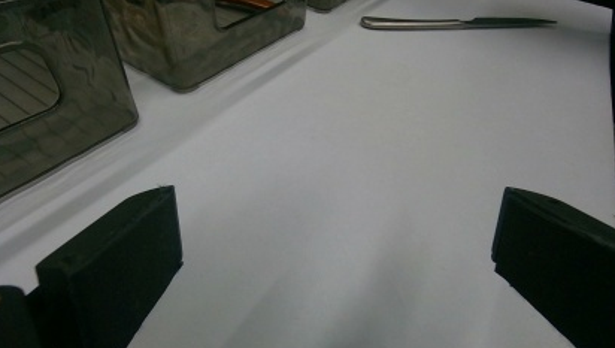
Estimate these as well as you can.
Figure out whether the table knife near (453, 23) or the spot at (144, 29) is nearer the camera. Pretty sure it's the spot at (144, 29).
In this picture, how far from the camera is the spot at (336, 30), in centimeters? It's about 30.4 cm away.
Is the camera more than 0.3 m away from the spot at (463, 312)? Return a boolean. False
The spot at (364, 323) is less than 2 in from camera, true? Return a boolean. False
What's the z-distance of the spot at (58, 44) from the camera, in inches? Approximately 5.5 in.
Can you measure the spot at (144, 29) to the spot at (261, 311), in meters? approx 0.177 m
